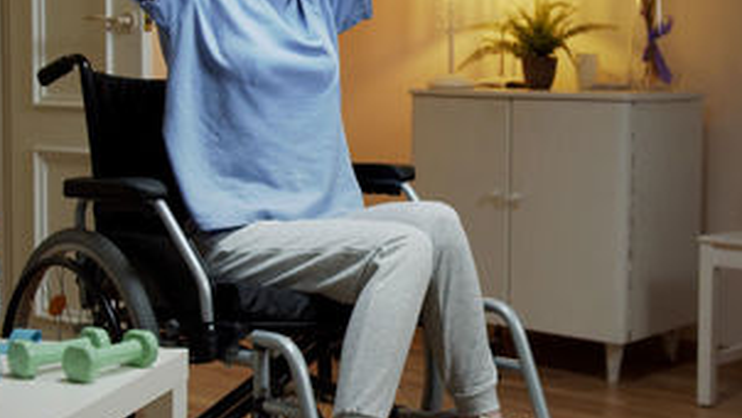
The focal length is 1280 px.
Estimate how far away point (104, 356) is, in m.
1.554
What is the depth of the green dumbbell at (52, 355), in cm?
156.1
